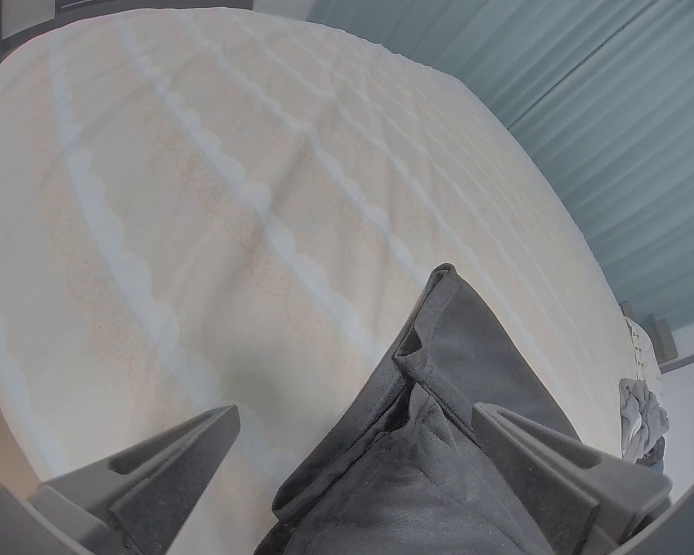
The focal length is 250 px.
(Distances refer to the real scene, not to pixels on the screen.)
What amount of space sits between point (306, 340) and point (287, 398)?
2.9 cm

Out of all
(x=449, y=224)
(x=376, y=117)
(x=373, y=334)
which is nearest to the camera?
(x=373, y=334)

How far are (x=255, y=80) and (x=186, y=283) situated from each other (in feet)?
0.673

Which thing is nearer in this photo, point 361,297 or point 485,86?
point 361,297

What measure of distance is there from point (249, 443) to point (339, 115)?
0.267 meters

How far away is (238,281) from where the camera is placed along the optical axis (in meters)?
0.116

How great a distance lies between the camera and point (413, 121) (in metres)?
0.318

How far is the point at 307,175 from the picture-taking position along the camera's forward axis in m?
0.168

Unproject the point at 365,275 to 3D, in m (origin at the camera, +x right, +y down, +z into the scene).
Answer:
(0.011, -0.001, 0.156)

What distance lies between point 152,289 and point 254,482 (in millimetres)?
92

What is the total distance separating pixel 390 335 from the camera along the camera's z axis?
0.148m

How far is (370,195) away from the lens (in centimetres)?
19.2

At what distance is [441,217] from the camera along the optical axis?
0.234m

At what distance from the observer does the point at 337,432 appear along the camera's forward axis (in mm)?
107

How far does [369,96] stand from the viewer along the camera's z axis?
28.6 cm

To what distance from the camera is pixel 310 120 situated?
0.656ft

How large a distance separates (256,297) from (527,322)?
279 mm

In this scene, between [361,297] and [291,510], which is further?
[361,297]

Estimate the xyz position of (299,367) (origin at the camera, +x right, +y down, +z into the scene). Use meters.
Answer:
(-0.022, 0.041, 0.113)

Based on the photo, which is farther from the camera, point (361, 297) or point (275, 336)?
point (361, 297)

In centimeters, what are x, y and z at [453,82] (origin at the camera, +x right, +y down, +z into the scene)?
(41.0, -77.0, 80.9)

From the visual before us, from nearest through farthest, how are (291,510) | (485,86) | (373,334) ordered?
(291,510)
(373,334)
(485,86)

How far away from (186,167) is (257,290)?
0.280ft
